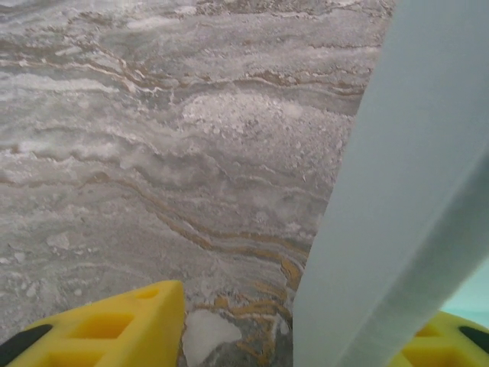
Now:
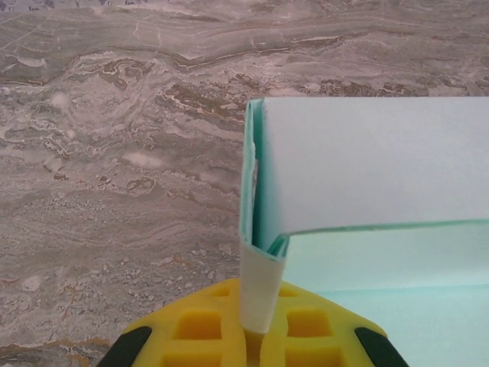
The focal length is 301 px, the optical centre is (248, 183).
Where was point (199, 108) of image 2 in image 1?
[23, 61]
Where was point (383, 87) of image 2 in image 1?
out of view
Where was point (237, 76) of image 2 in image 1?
[80, 14]
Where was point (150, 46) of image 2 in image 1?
out of view
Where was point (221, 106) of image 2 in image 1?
[57, 53]
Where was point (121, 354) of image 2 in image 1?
on the gripper
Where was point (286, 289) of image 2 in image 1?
moved
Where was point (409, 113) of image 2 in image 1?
out of view
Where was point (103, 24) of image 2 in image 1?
out of view
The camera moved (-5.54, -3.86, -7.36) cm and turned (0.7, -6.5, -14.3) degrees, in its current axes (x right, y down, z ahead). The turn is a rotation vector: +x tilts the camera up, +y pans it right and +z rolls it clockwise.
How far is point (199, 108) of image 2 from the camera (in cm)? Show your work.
In image 1: (23, 61)
Lens distortion: small
Without the rotation = (23, 61) rotated by (-0.7, 6.5, 14.3) degrees = (106, 29)
Parallax in x = 106 − 199 = -93 px
Pixels from centre = 106 − 248 = -142 px
Depth = (focal length × move right − pixels from centre × move ahead) / parallax = (301 × (-5.54) − (-142) × (-7.36)) / (-93) = (-1667.54 − 1045.12) / (-93) = -2712.66 / (-93) = 29.2 cm
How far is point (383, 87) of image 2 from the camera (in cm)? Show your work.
In image 1: out of view, so can't triangulate
Depth ≈ 32.4 cm
